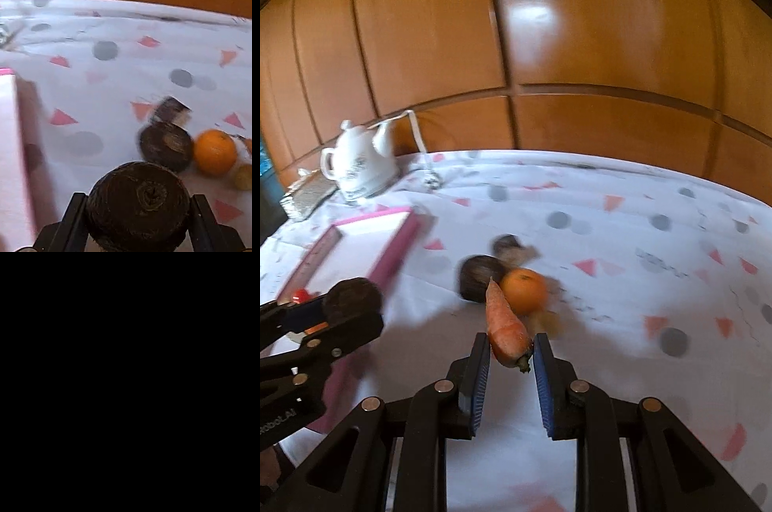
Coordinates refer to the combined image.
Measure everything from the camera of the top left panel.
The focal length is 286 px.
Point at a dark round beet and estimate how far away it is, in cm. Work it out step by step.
Position in the image: (139, 213)
Endpoints: (87, 199), (187, 225)
Size in the image = √((187 - 87)² + (225 - 199)²) = 103 px
Actual size ≈ 4.0 cm
Depth = focal length · actual size / size in the image = 286 · 4.0 / 103 = 11.1 cm
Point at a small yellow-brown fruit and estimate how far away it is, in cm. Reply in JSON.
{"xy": [249, 176], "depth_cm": 22.3}
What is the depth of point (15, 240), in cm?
16.6
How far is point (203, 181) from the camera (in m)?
0.236
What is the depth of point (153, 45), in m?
0.355
